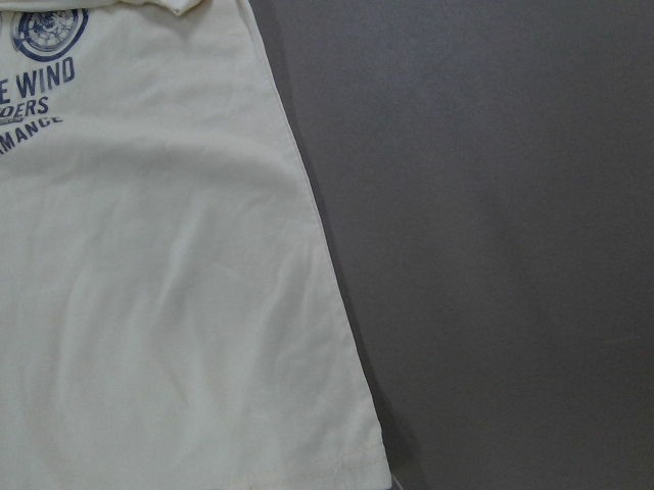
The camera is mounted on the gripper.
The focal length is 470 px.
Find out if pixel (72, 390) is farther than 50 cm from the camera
No.
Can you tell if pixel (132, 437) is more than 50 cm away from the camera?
No.
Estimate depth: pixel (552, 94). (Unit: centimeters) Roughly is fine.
Estimated at 25 cm.
